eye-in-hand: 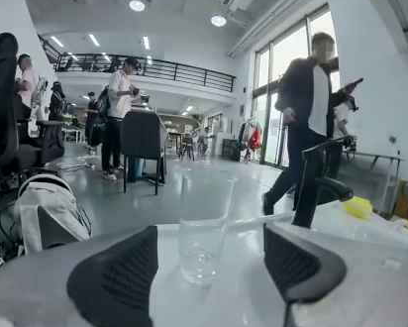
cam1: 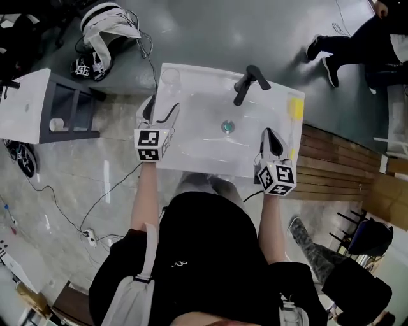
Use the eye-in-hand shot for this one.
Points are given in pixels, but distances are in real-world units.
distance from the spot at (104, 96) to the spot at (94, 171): 3.6 feet
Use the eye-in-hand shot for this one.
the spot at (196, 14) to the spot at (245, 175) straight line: 20.4 feet
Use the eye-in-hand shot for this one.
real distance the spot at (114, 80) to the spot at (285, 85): 6.4 feet
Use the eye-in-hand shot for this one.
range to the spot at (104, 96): 5.4 feet
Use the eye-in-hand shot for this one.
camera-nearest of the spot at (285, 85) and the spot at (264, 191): the spot at (285, 85)
